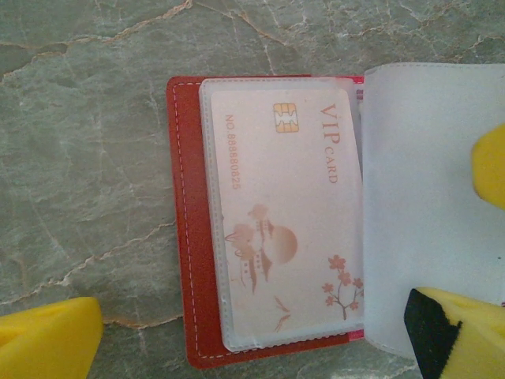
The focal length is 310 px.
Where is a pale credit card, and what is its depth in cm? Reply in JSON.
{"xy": [282, 165], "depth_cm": 11.2}
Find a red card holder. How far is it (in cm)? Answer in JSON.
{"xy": [206, 350], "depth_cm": 10.3}
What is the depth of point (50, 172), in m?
0.111
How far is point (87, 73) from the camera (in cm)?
11.8
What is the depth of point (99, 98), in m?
0.118
